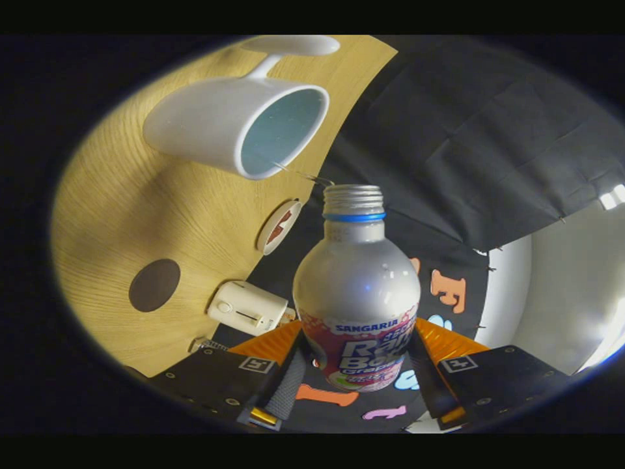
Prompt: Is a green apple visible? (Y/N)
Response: N

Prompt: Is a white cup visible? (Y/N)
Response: Y

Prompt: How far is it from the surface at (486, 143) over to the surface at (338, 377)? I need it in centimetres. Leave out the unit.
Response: 80.7

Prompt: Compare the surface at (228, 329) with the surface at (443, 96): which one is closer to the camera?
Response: surface at (443, 96)

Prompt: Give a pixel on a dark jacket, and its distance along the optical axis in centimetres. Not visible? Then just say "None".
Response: None

